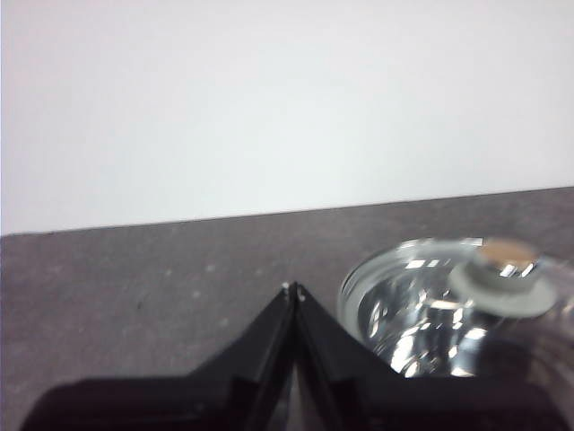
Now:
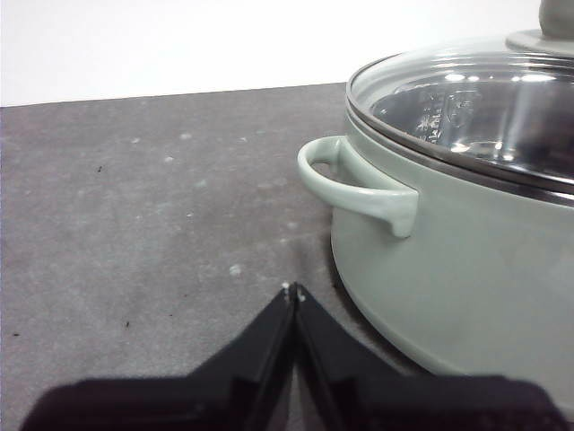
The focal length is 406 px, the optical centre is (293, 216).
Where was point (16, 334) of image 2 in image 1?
out of view
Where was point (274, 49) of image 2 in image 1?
[284, 181]
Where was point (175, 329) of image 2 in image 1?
out of view
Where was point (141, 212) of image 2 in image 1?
[172, 356]
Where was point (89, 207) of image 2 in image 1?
[129, 351]
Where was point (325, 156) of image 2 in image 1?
hidden
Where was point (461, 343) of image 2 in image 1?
out of view
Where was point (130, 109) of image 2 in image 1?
[160, 237]
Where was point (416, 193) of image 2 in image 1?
hidden
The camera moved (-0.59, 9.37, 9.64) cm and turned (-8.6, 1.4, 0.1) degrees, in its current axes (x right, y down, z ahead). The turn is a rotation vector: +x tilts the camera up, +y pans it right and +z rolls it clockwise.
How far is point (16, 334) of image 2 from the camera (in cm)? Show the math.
Match in image 1: out of view, so can't triangulate
Depth by eye ≈ 26.8 cm
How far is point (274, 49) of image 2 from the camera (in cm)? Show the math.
Match in image 1: (284, 181)
Lens distortion: small
Without the rotation = (284, 181) rotated by (8.6, -1.4, -0.1) degrees = (274, 118)
Shift in y = 118 − 49 = 69 px
Pixels from centre = 118 − 216 = -98 px
Depth = (focal length × move down − pixels from centre × move ahead) ÷ shift = (406 × 9.37 − (-98) × 9.64) ÷ 69 = (3804.22 − (-944.72)) ÷ 69 = 4748.94 ÷ 69 = 68.8 cm
